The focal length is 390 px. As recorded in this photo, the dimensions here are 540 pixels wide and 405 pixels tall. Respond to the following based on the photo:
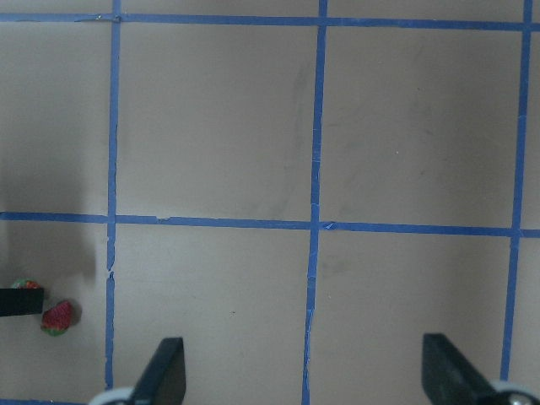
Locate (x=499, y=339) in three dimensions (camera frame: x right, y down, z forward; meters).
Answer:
(0.276, 0.164, 0.471)

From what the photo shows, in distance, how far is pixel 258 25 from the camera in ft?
1.495

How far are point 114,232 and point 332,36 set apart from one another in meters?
0.347

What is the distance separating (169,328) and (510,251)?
42.1 centimetres

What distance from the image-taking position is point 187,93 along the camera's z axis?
0.462 m

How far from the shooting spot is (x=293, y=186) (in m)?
0.466

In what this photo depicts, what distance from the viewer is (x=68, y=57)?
1.517 feet

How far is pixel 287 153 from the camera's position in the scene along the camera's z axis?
463 mm

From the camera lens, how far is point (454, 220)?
464mm

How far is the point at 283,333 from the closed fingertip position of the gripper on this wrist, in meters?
0.332

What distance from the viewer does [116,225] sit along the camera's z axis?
18.61 inches

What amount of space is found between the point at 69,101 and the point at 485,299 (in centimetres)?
55.0

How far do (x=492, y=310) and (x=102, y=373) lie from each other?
482 millimetres

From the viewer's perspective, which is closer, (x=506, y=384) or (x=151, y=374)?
(x=151, y=374)

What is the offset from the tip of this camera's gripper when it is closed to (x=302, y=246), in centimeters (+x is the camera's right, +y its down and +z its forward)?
(2.5, -0.6, 30.9)

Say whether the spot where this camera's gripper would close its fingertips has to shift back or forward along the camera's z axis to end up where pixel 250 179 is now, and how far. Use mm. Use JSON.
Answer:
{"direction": "forward", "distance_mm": 306}

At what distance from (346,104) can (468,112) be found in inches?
5.61

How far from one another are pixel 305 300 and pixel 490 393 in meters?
0.371

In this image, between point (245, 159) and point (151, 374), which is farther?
point (245, 159)

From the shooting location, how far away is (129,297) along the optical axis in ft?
1.567

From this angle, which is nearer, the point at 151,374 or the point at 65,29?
the point at 151,374

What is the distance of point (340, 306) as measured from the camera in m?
0.473

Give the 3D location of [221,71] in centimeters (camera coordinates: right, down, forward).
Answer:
(-5.8, -15.6, 45.9)

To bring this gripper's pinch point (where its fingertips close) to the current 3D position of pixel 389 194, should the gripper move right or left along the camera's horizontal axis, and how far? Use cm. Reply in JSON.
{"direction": "right", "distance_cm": 12.8}

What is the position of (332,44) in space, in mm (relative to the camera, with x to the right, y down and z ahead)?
(71, -185, 455)
